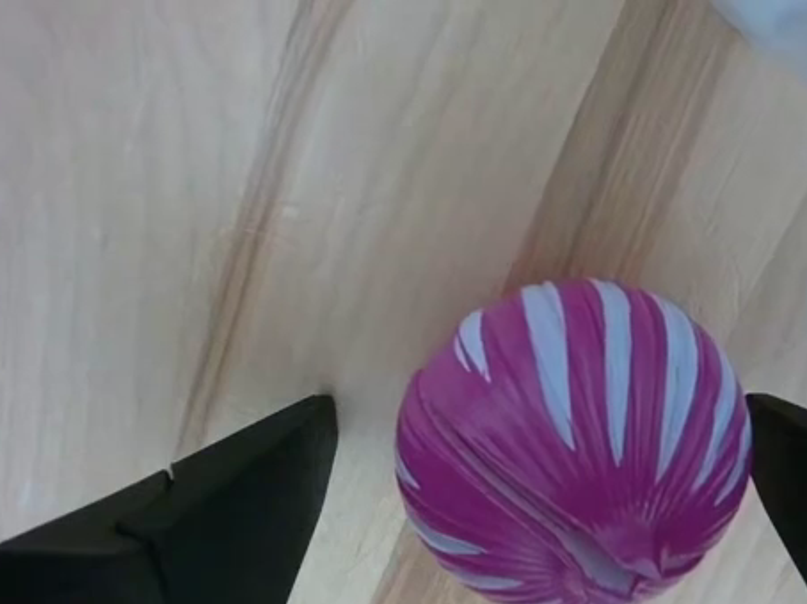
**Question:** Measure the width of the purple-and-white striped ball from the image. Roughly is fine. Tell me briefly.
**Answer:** 2 in or so.

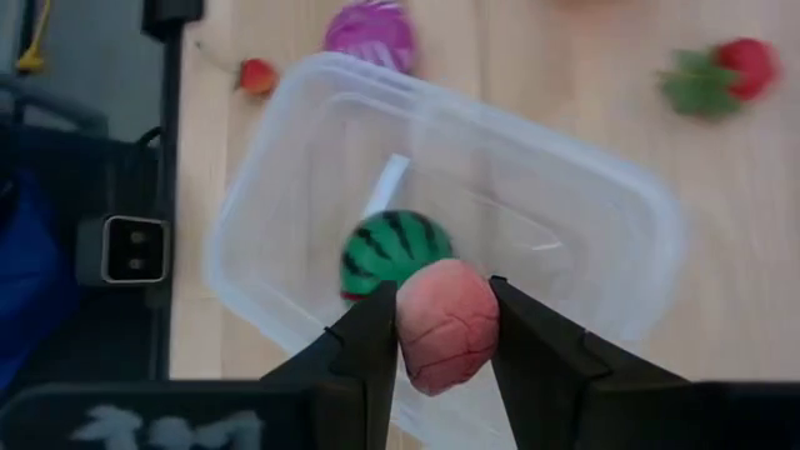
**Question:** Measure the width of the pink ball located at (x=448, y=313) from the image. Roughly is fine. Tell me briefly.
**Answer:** 1 in or so.

